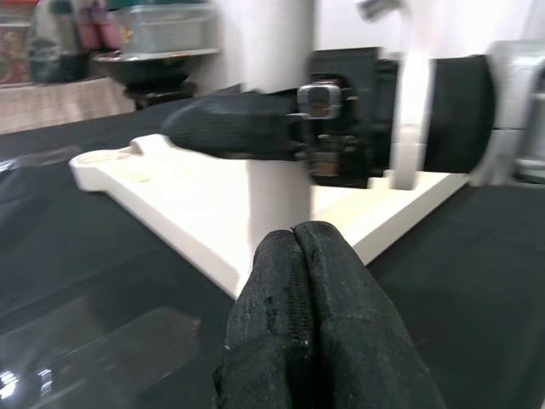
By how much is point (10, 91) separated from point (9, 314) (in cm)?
99.4

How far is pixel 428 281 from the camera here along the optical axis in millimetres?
271

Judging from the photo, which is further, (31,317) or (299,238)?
(31,317)

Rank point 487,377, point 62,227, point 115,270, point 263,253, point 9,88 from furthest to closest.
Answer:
point 9,88, point 62,227, point 115,270, point 487,377, point 263,253

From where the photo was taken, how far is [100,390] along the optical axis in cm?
19.9

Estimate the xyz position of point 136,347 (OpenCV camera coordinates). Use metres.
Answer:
(-0.091, 0.094, 0.225)

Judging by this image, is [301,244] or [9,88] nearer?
[301,244]

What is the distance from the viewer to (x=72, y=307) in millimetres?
256

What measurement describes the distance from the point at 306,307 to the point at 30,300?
0.285 metres

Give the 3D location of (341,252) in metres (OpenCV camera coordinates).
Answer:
(0.015, 0.011, 0.075)

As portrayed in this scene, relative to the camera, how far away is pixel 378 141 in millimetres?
127

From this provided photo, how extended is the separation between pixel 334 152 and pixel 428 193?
24.6cm

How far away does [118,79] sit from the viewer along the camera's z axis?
100.1 centimetres

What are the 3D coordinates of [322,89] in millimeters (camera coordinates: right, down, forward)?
(17, -40, 121)

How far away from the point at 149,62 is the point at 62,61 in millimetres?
322

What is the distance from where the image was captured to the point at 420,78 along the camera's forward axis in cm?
11.8

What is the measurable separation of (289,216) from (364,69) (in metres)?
0.077

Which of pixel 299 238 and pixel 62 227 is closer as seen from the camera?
pixel 299 238

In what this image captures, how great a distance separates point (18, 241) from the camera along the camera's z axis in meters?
0.328

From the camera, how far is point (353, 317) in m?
0.059

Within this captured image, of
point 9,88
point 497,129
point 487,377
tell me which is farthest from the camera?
point 9,88

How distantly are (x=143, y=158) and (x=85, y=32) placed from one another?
38.92 inches

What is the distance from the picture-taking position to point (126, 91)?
1020 mm
